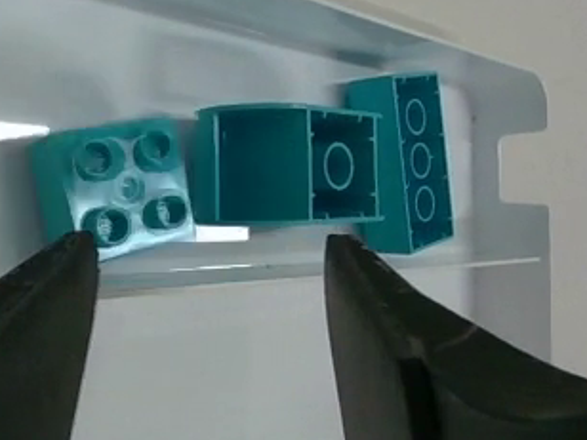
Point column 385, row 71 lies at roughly 29.2 centimetres from the camera.
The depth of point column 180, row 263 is 21.7 centimetres.
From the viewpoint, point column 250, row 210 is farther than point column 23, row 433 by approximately 9.1 centimetres.
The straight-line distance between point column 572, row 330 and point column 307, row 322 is 23.6 centimetres.
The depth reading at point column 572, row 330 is 43.9 centimetres.
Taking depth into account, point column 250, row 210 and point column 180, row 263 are 3.5 centimetres apart.
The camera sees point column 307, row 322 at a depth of 26.2 centimetres.
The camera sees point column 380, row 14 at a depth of 29.6 centimetres.
